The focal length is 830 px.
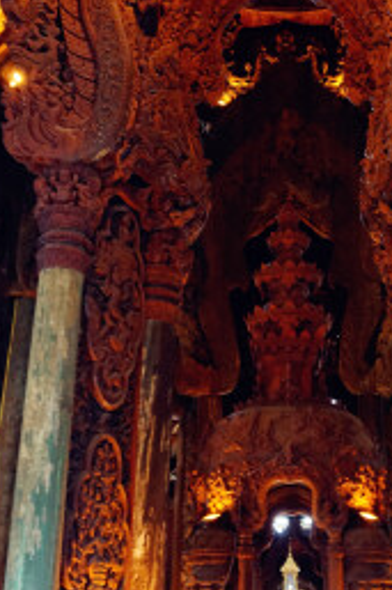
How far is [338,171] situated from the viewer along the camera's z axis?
15.4 metres

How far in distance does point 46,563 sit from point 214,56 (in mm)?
5563

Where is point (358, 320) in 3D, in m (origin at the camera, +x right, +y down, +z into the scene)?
(3.12, 0.47, 15.72)

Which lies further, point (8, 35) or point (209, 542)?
point (209, 542)

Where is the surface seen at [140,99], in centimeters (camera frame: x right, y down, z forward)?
(-51, -184, 780)

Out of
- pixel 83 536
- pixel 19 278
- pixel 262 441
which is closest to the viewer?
pixel 83 536

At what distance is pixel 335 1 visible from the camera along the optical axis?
30.6 ft

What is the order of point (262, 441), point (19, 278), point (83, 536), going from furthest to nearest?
1. point (262, 441)
2. point (19, 278)
3. point (83, 536)

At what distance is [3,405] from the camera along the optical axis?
10.6 m

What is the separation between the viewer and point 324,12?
13.8m

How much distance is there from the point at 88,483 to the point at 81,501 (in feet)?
0.55

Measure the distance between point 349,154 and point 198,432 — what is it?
21.8 feet

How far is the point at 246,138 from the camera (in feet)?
51.0

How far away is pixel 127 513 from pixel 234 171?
30.1 feet

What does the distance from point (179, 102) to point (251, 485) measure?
894cm

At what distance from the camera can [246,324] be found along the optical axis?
53.5ft

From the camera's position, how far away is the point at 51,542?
6.53 metres

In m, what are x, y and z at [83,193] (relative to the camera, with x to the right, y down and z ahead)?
(-0.96, -0.89, 7.33)

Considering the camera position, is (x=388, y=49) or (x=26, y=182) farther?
(x=26, y=182)

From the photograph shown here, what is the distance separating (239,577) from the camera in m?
15.8

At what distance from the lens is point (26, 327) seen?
1086 centimetres

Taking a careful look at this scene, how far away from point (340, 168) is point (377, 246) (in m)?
6.60

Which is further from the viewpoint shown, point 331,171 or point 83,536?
point 331,171
